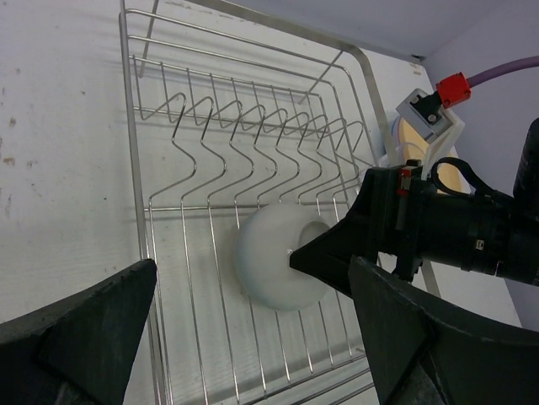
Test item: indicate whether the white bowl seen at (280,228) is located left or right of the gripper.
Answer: right
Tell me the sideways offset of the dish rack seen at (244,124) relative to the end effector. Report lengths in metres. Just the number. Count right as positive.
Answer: -0.029
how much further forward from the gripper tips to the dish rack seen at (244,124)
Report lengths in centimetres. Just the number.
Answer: 28.6
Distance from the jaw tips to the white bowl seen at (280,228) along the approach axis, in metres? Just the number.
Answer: 0.115
